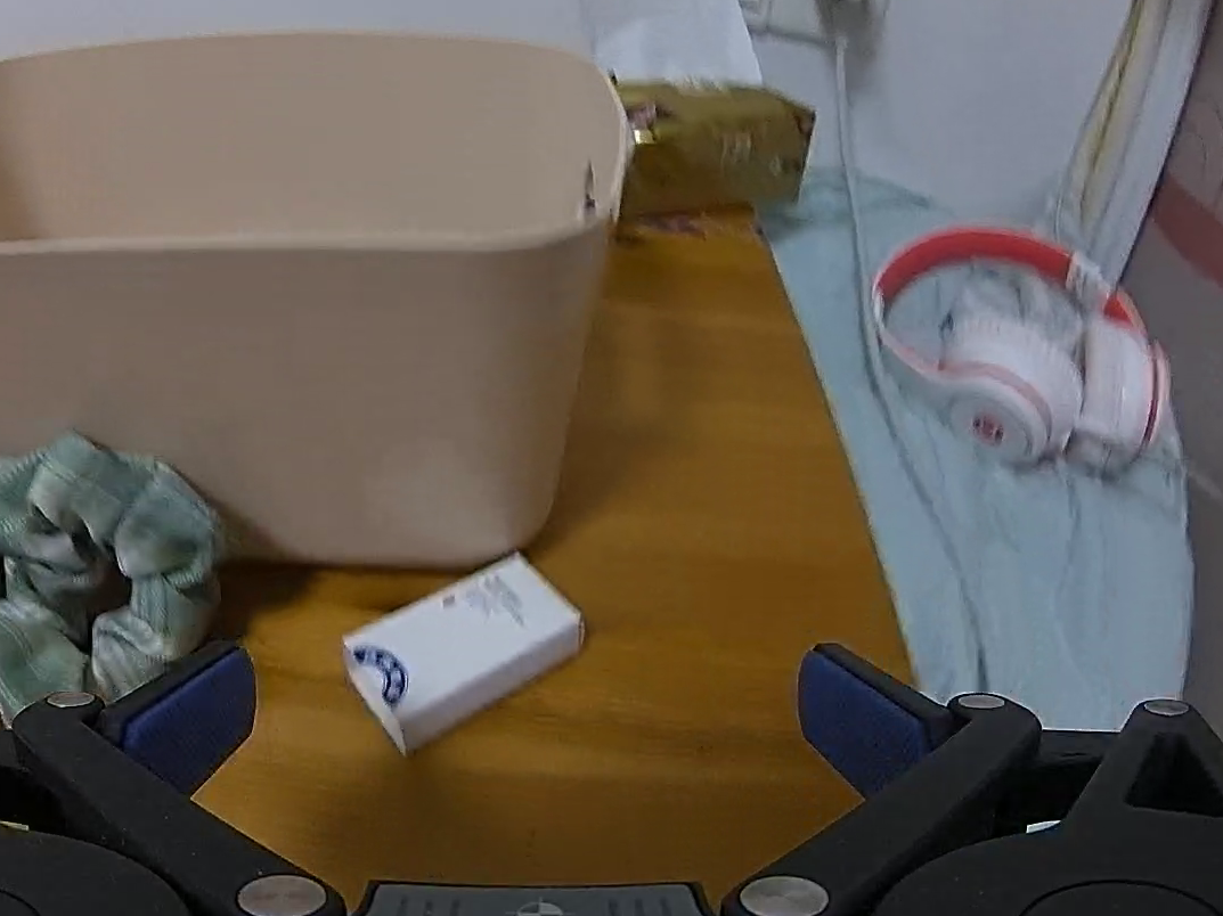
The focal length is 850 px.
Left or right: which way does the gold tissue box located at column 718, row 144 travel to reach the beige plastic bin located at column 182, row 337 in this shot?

left

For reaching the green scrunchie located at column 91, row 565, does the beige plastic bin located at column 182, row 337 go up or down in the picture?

down

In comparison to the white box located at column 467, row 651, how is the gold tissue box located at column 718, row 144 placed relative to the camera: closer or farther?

farther

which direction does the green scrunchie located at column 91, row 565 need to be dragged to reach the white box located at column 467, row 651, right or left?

right

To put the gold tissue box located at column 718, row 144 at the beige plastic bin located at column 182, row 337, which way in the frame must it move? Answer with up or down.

down

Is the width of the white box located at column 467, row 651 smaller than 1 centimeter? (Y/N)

N

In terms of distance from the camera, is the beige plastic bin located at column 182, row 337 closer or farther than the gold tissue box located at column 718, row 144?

closer

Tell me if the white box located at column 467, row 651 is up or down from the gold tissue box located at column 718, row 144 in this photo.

down

